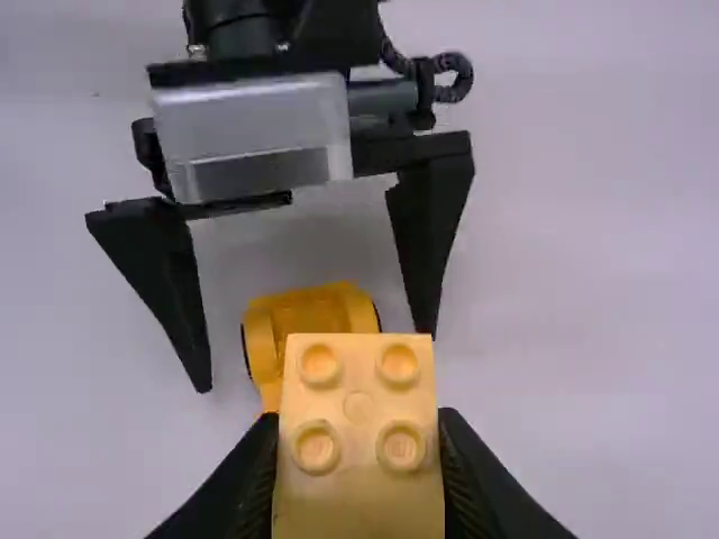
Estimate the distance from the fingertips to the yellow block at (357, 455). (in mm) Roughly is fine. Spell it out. Nine millimetres
